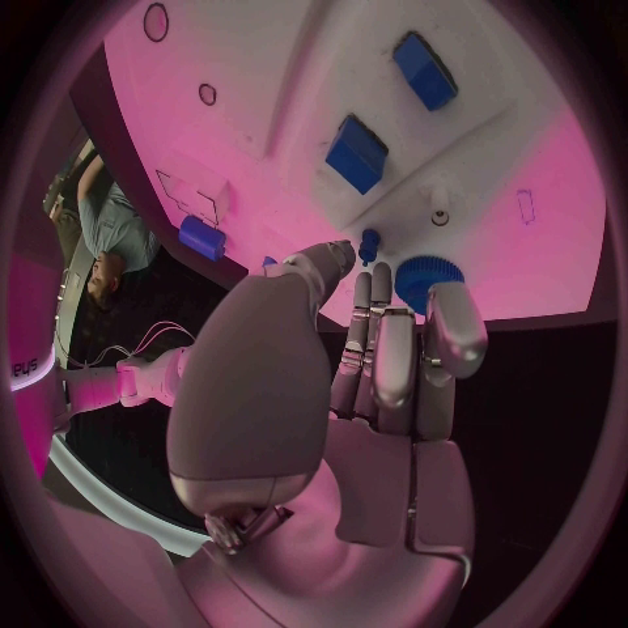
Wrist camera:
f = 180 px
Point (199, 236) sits 7 in from the camera.
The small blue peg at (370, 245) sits 5 in from the camera.
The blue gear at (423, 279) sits 5 in from the camera.
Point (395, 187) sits 3 in from the camera.
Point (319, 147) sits 3 in from the camera.
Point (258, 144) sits 3 in from the camera.
